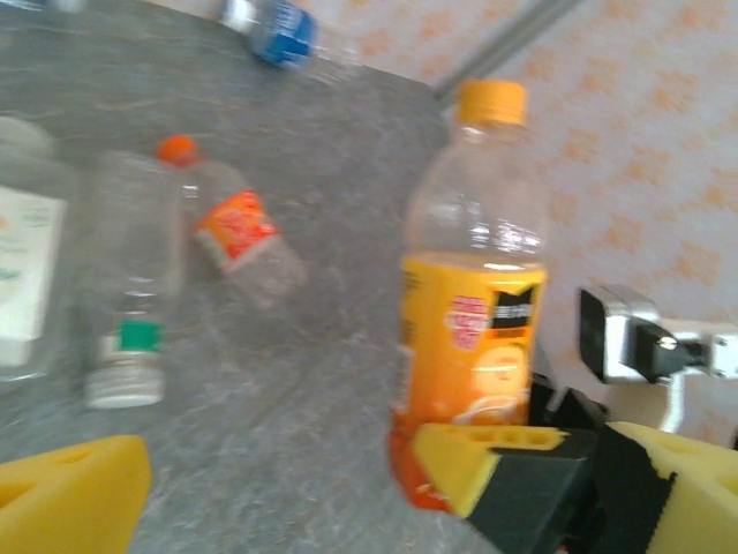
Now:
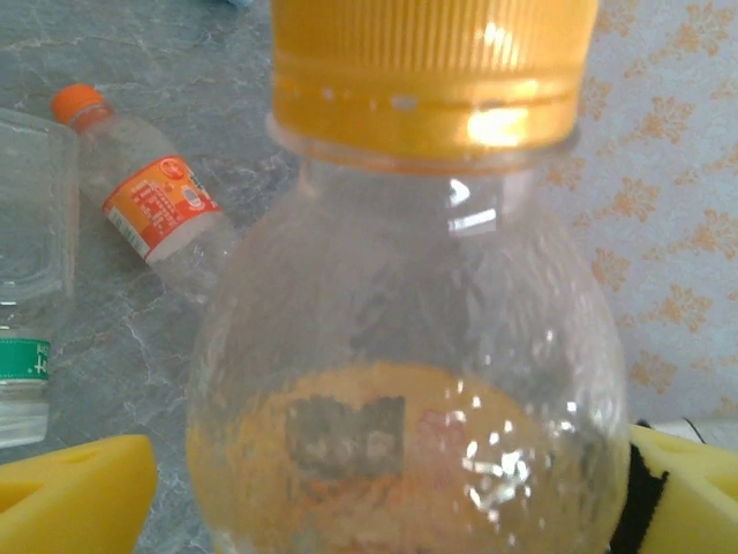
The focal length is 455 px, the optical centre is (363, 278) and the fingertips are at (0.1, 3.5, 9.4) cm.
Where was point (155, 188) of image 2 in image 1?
[239, 214]
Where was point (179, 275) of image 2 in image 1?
[253, 282]
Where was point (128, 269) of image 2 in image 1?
[206, 280]
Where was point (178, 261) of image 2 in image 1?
[252, 271]
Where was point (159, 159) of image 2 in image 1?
[239, 193]
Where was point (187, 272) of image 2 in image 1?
[258, 280]
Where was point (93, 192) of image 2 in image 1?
[187, 217]
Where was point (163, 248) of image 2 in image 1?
[242, 261]
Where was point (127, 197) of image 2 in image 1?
[215, 221]
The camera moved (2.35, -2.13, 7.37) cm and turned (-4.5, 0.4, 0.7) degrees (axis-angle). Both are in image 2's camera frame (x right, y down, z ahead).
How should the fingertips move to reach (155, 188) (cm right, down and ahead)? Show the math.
In image 1: (239, 214)
Lens distortion: small
Corrected for the turn = (239, 214) rotated by (4.5, -0.4, -0.7) degrees = (233, 178)
Disparity in x = 233 - 155 = 78 px
Pixels from centre = 233 - 363 = -130 px
Depth = (focal length * move right - pixels from centre * move ahead) / disparity = (455 * 2.35 - (-130) * 7.37) / 78 = (1069.25 - (-958.1)) / 78 = 2027.35 / 78 = 26.0 cm
Right of the camera = (x - centre x) * depth / focal length = (155 - 363) * 26.0 / 455 = -11.9 cm
Down from the camera = (y - centre y) * depth / focal length = (188 - 278) * 26.0 / 455 = -5.1 cm
Offset = (right, down, depth) - fingertips = (-11.9, -5.1, 26.0) - (0.1, 3.5, 9.4) = (-12.0, -8.6, 16.6) cm
Is that point where the fingertips would close? no
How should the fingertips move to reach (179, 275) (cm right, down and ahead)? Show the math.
In image 1: (253, 282)
Lens distortion: small
Corrected for the turn = (253, 282) rotated by (4.5, -0.4, -0.7) degrees = (249, 248)
Disparity in x = 249 - 179 = 70 px
Pixels from centre = 249 - 363 = -114 px
Depth = (focal length * move right - pixels from centre * move ahead) / disparity = (455 * 2.35 - (-114) * 7.37) / 70 = (1069.25 - (-840.18)) / 70 = 1909.43 / 70 = 27.3 cm
Right of the camera = (x - centre x) * depth / focal length = (179 - 363) * 27.3 / 455 = -11.0 cm
Down from the camera = (y - centre y) * depth / focal length = (275 - 278) * 27.3 / 455 = -0.2 cm
Offset = (right, down, depth) - fingertips = (-11.0, -0.2, 27.3) - (0.1, 3.5, 9.4) = (-11.1, -3.7, 17.9) cm
Is that point where the fingertips would close? no
